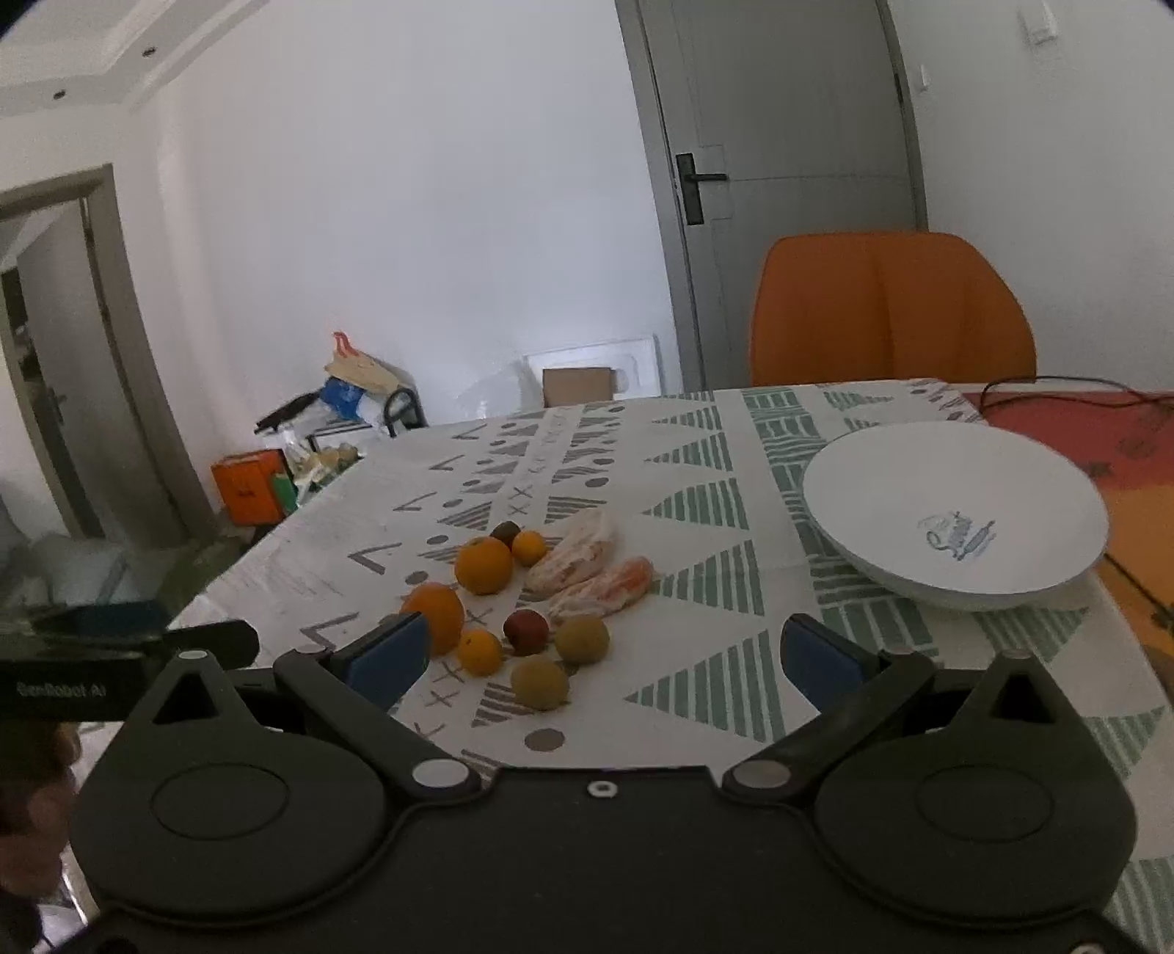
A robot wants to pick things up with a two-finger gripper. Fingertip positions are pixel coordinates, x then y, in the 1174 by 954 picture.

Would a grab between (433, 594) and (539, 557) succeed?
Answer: Yes

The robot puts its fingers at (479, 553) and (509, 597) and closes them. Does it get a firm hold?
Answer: Yes

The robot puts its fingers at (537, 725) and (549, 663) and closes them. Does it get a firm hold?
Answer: Yes

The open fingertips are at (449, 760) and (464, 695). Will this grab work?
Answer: No

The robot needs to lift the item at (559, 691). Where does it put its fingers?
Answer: [[489, 699], [599, 680]]

